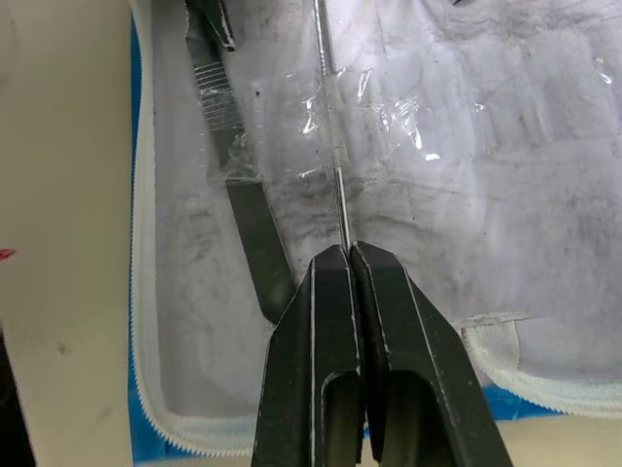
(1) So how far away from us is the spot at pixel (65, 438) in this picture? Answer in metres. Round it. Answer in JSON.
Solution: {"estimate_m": 0.11}
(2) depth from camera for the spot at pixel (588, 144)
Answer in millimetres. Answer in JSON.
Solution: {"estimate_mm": 107}
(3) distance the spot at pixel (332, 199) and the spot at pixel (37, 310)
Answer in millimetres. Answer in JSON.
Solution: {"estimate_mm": 95}
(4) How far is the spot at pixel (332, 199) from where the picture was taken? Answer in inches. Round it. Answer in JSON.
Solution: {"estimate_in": 4}
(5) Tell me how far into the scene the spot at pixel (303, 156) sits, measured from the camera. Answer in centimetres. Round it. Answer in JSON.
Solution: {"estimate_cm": 11}
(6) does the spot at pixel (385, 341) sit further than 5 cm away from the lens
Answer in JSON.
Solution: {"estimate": true}
